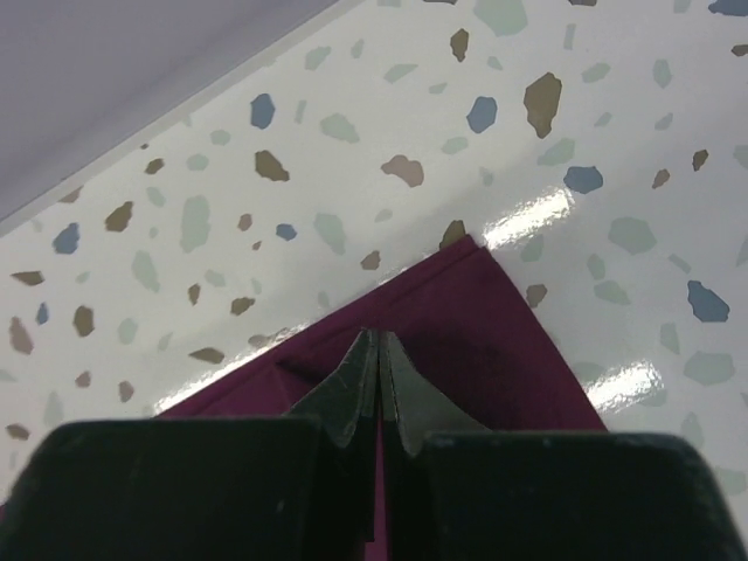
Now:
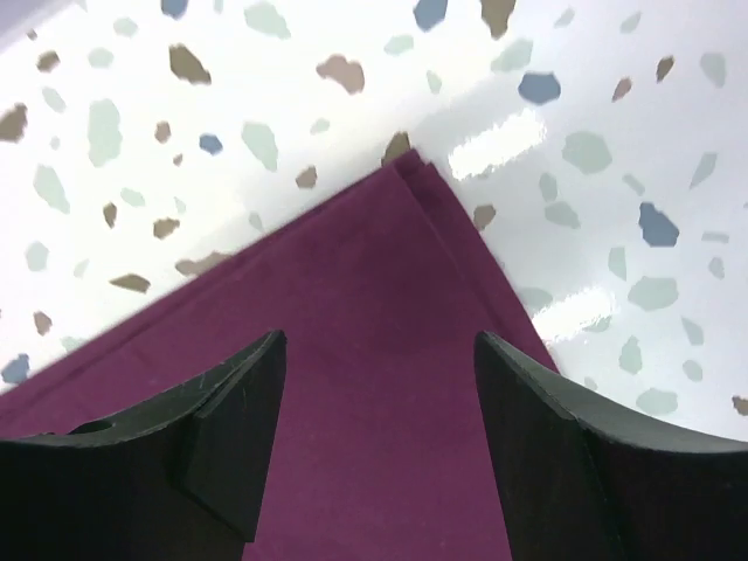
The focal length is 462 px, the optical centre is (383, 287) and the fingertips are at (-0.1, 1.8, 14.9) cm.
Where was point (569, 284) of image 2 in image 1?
[623, 359]
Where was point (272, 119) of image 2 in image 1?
[341, 210]
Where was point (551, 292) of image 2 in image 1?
[604, 367]
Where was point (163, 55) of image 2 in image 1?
[250, 159]
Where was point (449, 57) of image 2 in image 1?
[499, 155]
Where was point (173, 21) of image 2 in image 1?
[260, 131]
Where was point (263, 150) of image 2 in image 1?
[332, 236]
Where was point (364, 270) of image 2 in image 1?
[424, 345]
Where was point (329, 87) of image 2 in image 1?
[392, 182]
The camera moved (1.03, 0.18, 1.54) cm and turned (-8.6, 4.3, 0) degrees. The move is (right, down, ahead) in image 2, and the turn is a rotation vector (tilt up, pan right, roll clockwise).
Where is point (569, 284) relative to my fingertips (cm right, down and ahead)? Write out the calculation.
In image 1: (623, 359)
Lens distortion: small
With the camera's turn undone = (623, 359) rotated by (8.6, -4.3, 0) degrees = (578, 288)
Disparity in x = 578 - 569 = 9 px, too small to triangulate
Estimated depth ~ 19.4 cm
Right of the camera = (x - centre x) * depth / focal length = (569 - 383) * 19.4 / 462 = 7.8 cm
Down from the camera = (y - centre y) * depth / focal length = (284 - 287) * 19.4 / 462 = -0.1 cm
Offset = (right, down, depth) - fingertips = (7.8, -0.1, 19.4) - (-0.1, 1.8, 14.9) = (7.9, -1.9, 4.5) cm
Would the fingertips close on that exact spot? no
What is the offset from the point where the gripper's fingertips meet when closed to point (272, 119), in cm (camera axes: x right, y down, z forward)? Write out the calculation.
In image 1: (341, 210)
Lens distortion: small
With the camera's turn undone = (341, 210) rotated by (8.6, -4.3, 0) degrees = (303, 135)
Disparity in x = 303 - 272 = 31 px
Pixels from centre = 303 - 383 = -80 px
Depth = (focal length * move right - pixels from centre * move ahead) / disparity = (462 * 1.03 - (-80) * 1.54) / 31 = (475.86 - (-123.2)) / 31 = 599.06 / 31 = 19.3 cm
Right of the camera = (x - centre x) * depth / focal length = (272 - 383) * 19.3 / 462 = -4.6 cm
Down from the camera = (y - centre y) * depth / focal length = (119 - 287) * 19.3 / 462 = -7.0 cm
Offset = (right, down, depth) - fingertips = (-4.6, -7.0, 19.3) - (-0.1, 1.8, 14.9) = (-4.5, -8.8, 4.4) cm
Would the fingertips close on that exact spot? no
